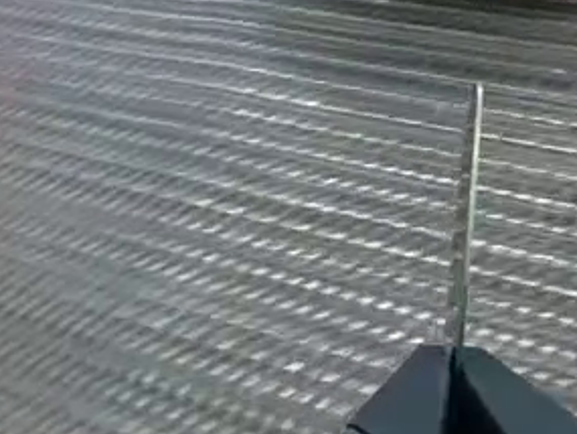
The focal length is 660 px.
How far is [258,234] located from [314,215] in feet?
0.059

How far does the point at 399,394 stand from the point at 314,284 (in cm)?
10.3

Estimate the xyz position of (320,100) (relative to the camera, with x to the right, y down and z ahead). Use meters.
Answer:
(0.011, -0.035, 0.202)

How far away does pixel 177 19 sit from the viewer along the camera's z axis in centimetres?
23.5

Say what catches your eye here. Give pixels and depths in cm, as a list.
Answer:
- thin blue knife (468,209): 17.2 cm

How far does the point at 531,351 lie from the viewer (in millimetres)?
154

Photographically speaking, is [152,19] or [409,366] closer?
[409,366]

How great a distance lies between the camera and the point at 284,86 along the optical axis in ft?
0.685

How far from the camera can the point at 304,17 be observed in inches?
8.45

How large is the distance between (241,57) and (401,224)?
79 mm

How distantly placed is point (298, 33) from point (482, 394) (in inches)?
6.19

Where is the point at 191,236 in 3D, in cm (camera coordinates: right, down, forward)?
(-2.8, 0.6, 20.5)

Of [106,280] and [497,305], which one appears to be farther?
[106,280]

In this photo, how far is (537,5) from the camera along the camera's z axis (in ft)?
0.601

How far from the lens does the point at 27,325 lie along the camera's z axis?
0.219 meters

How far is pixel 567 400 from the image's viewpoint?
0.481ft

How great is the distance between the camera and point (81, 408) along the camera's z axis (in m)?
0.201

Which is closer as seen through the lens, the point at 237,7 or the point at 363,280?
the point at 363,280
